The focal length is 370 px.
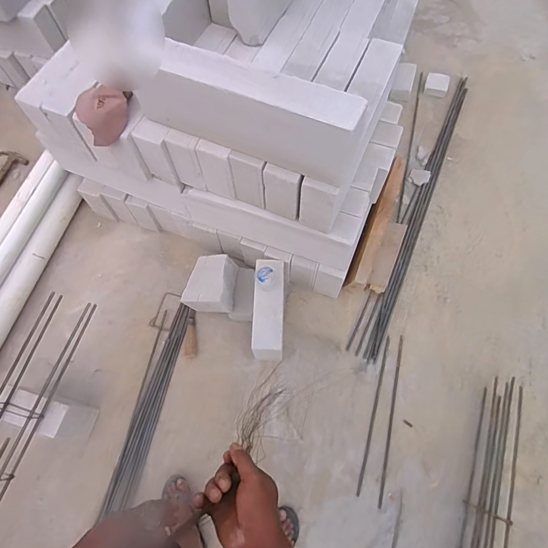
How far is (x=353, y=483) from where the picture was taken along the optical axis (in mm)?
1310

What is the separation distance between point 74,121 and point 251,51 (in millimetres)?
634

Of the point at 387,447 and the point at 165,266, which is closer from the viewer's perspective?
the point at 387,447

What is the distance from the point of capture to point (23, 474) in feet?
4.550

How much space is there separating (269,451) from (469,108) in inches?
84.40

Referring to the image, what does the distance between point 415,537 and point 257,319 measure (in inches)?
35.73

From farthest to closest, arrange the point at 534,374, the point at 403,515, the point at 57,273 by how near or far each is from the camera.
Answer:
the point at 57,273, the point at 534,374, the point at 403,515

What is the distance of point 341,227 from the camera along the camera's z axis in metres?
1.228

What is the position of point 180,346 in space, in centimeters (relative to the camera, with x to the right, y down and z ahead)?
(-39.1, 30.5, 152.2)

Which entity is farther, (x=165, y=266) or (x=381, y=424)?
(x=165, y=266)

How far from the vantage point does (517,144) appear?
80.24 inches

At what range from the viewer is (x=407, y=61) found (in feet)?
7.696

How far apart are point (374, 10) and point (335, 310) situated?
114.9 centimetres

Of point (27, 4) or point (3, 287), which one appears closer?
point (3, 287)

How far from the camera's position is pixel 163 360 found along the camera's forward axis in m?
1.509

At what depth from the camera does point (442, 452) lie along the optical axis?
1.333 m

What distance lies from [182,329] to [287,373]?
48.2cm

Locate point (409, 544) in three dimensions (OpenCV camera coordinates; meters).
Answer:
(0.455, 0.911, 1.231)

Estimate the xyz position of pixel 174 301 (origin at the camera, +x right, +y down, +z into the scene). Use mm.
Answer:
(-440, 122, 1620)

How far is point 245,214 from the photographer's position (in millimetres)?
1351

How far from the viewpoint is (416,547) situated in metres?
1.229

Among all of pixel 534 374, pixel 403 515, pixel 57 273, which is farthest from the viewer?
pixel 57 273

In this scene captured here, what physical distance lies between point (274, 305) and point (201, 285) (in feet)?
1.094
